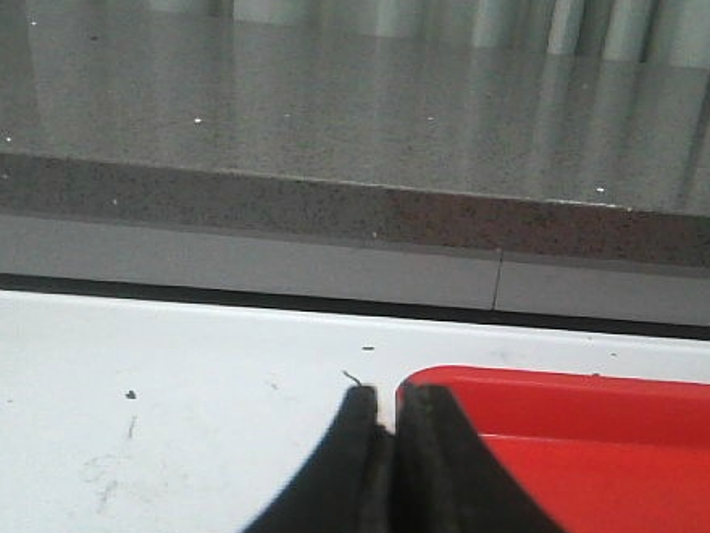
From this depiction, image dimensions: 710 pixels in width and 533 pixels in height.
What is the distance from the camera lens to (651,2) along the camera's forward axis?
1.037 metres

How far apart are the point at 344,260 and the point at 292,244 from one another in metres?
0.037

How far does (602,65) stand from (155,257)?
690 millimetres

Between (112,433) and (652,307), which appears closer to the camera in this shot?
(112,433)

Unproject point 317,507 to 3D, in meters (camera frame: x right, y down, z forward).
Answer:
(-0.004, 0.025, 0.084)

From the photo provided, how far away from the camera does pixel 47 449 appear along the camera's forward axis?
399mm

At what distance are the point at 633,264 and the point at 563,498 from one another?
205 mm

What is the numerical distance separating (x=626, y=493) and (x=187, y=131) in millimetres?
382

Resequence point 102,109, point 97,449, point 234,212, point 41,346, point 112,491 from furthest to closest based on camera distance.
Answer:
point 102,109 → point 234,212 → point 41,346 → point 97,449 → point 112,491

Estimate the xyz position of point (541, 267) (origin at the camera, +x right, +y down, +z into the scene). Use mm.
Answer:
(128, 1, 539)

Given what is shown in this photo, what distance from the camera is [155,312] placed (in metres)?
0.534

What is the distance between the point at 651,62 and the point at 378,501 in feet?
3.620

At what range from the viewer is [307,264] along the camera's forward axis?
21.36 inches

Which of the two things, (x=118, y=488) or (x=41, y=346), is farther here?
(x=41, y=346)

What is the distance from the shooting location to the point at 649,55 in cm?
107.5

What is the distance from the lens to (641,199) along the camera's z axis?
52.7cm

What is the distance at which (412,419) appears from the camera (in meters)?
0.108

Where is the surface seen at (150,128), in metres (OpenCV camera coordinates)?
(-0.147, -0.100, 0.582)

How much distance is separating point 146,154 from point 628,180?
1.108ft

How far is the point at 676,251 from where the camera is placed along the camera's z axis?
0.522m

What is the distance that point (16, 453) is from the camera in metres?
0.396

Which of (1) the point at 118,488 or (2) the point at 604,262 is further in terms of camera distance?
(2) the point at 604,262

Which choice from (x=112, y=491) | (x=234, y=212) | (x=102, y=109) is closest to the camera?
(x=112, y=491)
